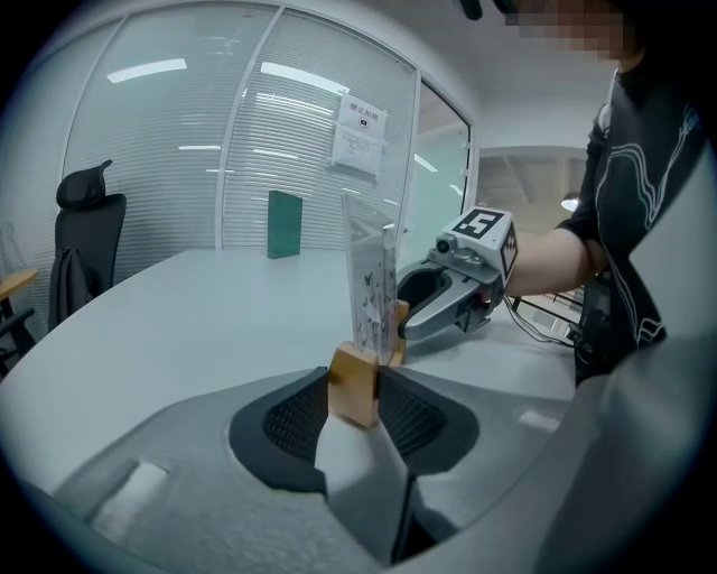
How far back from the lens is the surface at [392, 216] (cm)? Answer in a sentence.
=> The surface at [392, 216] sits 111.9 cm from the camera.
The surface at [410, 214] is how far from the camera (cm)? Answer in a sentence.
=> In this image, the depth of the surface at [410, 214] is roughly 169.0 cm.
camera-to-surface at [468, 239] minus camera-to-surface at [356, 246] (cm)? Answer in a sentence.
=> The range offset of the surface at [468, 239] beyond the surface at [356, 246] is 6.9 cm.
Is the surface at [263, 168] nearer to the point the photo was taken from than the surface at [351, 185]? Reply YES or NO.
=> YES
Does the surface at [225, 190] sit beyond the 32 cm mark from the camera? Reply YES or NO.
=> YES
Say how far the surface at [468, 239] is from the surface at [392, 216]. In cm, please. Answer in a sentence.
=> The segment joining the surface at [468, 239] and the surface at [392, 216] has a length of 103.8 cm.
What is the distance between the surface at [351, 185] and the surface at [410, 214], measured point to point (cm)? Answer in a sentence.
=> As the crow flies, the surface at [351, 185] to the surface at [410, 214] is 100.4 cm.
